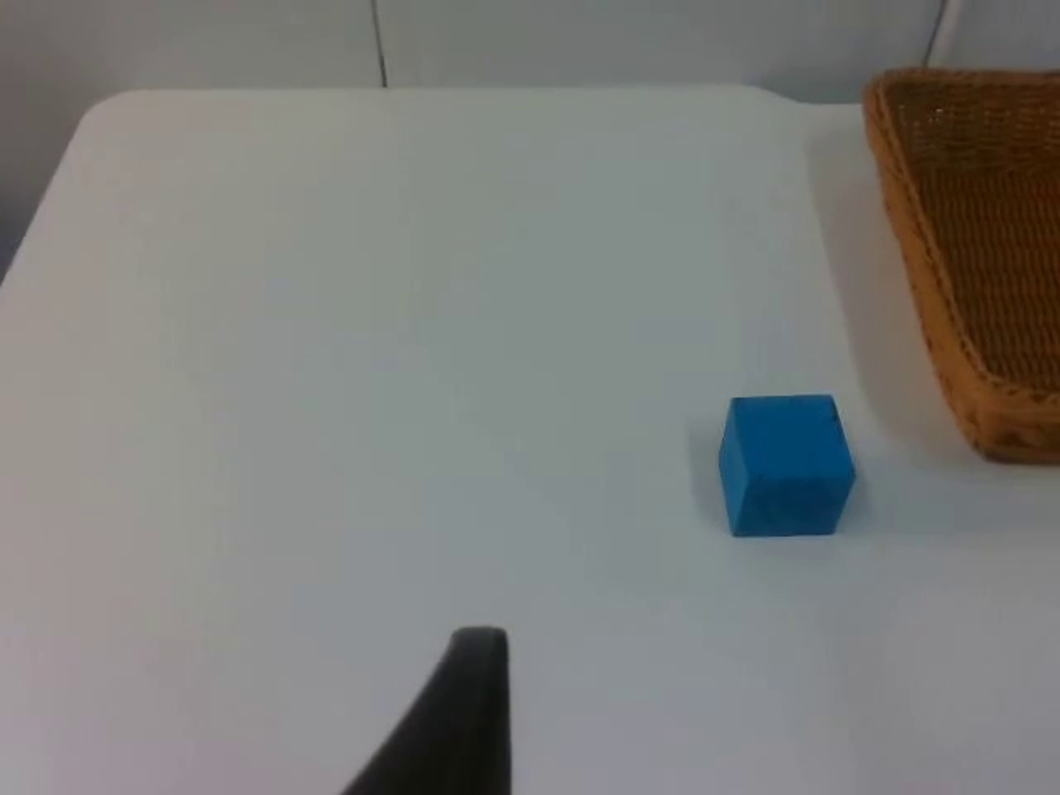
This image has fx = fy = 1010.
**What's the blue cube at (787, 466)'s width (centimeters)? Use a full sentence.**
Edge to edge, the blue cube at (787, 466) spans 6.6 centimeters.

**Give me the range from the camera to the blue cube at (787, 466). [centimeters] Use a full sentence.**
The estimated depth of the blue cube at (787, 466) from the camera is 46.1 centimeters.

